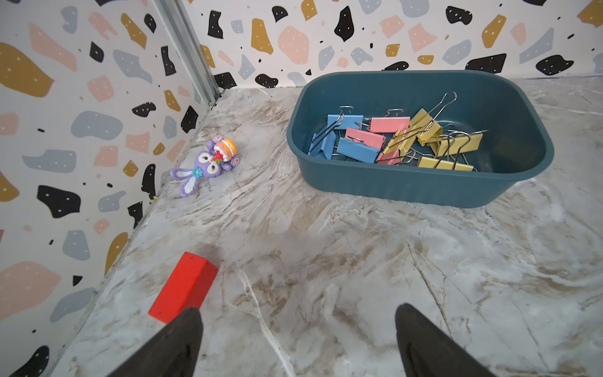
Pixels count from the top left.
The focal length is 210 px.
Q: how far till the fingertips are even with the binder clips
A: 9.2 inches
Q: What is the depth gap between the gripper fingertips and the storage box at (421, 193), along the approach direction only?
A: 5.4 inches
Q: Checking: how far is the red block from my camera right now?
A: 7.7 inches
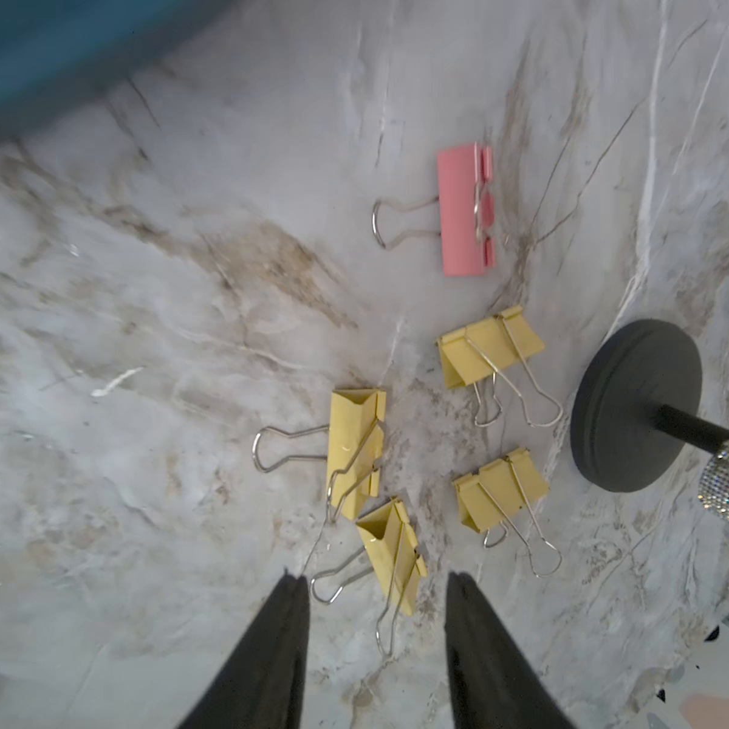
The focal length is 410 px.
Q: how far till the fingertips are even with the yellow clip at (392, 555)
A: 3.0 inches
